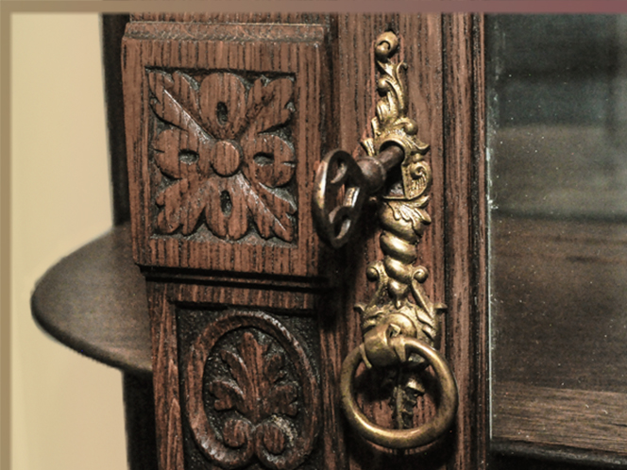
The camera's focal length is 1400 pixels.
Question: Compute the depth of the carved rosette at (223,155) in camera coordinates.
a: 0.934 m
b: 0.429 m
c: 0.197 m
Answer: b

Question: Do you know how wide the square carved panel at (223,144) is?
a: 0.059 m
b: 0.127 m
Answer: a

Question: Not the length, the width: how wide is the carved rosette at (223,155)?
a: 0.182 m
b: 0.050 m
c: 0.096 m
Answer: b

